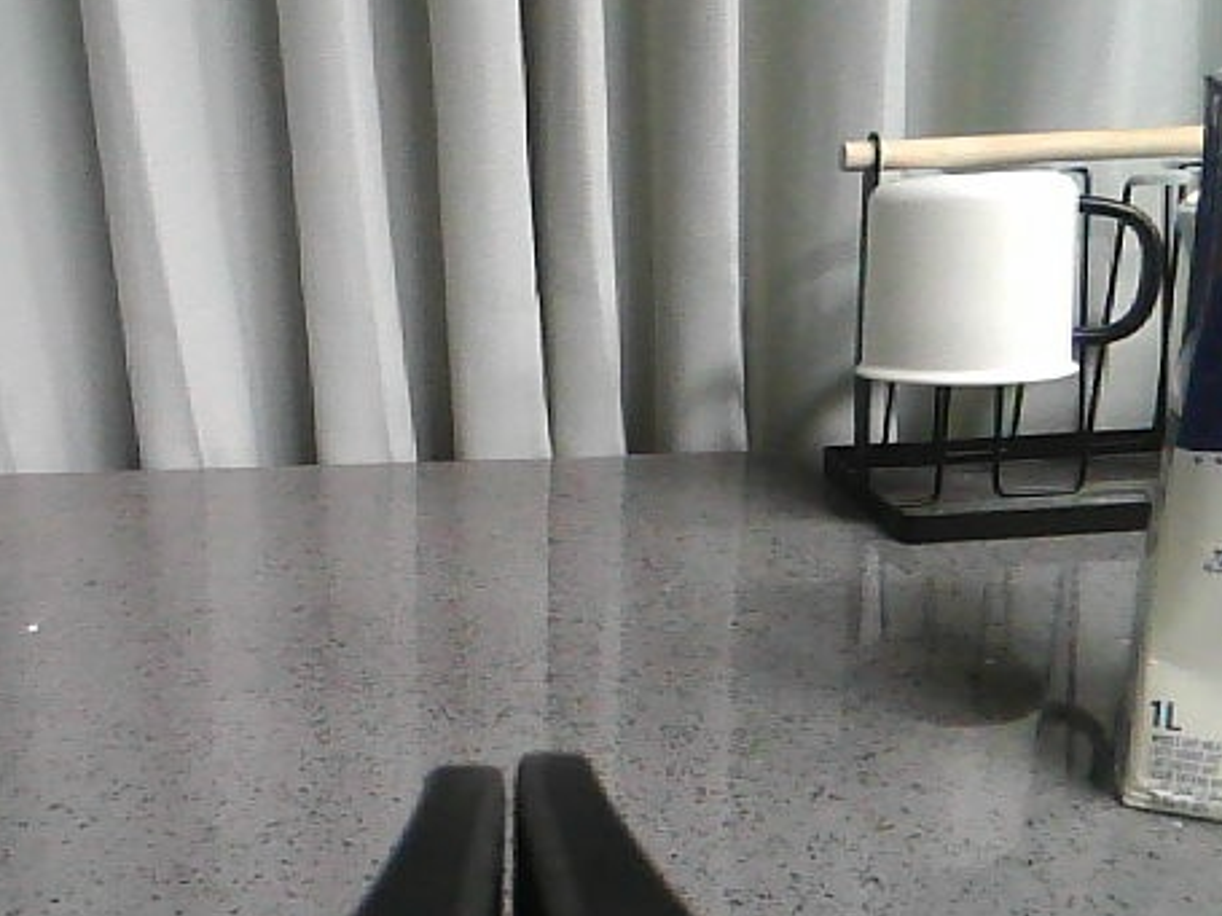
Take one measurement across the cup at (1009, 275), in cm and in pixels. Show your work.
Actual span ≈ 8.7 cm
Opposite edges: (1009, 173), (1009, 382)
Apparent span = 382 − 173 = 209 px
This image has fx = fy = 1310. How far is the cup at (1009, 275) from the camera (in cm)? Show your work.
Depth = focal length × actual span ÷ apparent span = 1310 × 8.7 ÷ 209 = 54.5 cm
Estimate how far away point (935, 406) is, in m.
0.659
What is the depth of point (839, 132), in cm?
74.0
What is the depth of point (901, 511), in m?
0.615
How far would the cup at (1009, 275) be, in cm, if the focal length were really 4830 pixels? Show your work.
Depth = focal length × actual span ÷ apparent span = 4830 × 8.7 ÷ 209 = 201.1 cm
